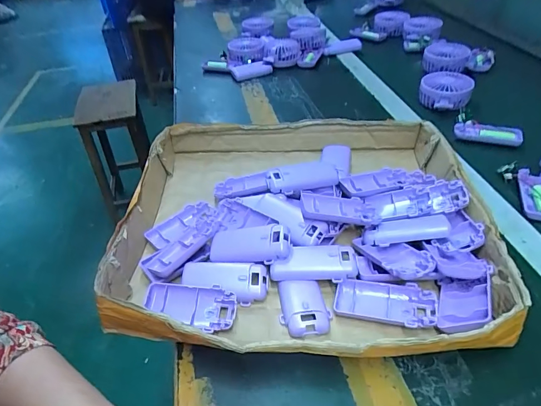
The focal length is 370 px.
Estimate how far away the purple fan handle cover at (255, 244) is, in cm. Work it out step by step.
Edge pixels: (209, 253), (290, 242)
Actual span ≈ 9.2 cm
Span in pixels = sqrt((290 - 209)^2 + (253 - 242)^2) = 82 px
Depth = focal length * actual span / span in pixels = 370 * 9.2 / 82 = 41.5 cm
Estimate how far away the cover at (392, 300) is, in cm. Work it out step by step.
Edge pixels: (334, 300), (437, 307)
Actual span ≈ 10.2 cm
Span in pixels = sqrt((437 - 334)^2 + (307 - 300)^2) = 103 px
Depth = focal length * actual span / span in pixels = 370 * 10.2 / 103 = 36.6 cm
